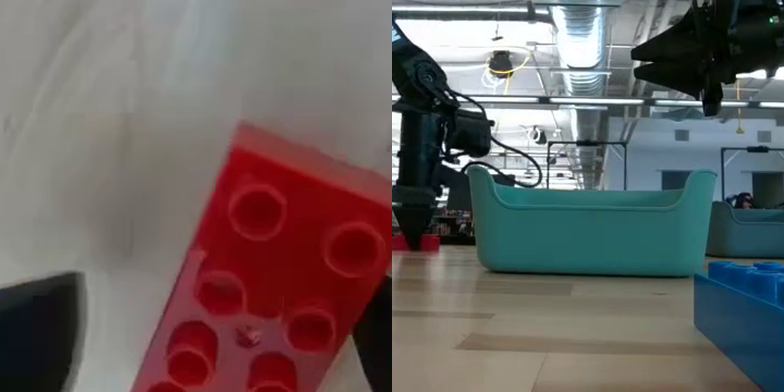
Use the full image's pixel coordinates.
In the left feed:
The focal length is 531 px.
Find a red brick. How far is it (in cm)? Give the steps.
Position in the image: (270, 314)
Endpoints: (178, 276), (343, 343)
Size in pixels = sqrt((343 - 178)^2 + (343 - 276)^2) = 178 px
True size: about 3.0 cm
Distance from the camera = focal length * true size / size in pixels = 531 * 3.0 / 178 = 8.9 cm
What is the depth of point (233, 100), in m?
0.098
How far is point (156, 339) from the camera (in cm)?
9.8
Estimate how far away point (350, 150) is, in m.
0.097
